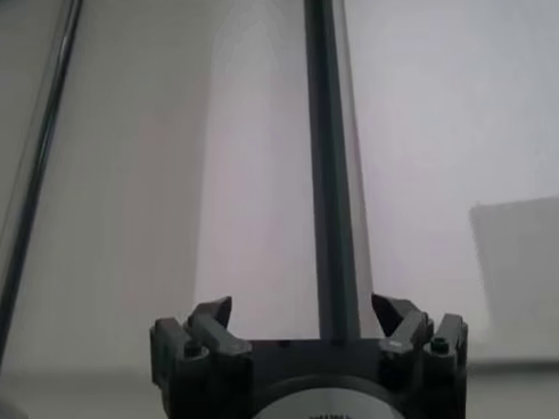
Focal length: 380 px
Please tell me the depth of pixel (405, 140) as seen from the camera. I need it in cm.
94.8 cm

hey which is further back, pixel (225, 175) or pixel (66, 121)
pixel (66, 121)

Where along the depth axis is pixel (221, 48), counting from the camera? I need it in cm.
126.2 cm

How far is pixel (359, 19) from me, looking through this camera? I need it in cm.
110.1 cm

